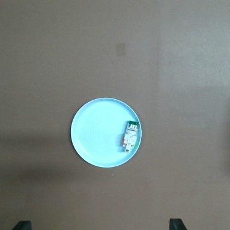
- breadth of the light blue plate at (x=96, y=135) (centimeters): 18.9
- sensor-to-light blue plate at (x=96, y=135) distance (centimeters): 62.4
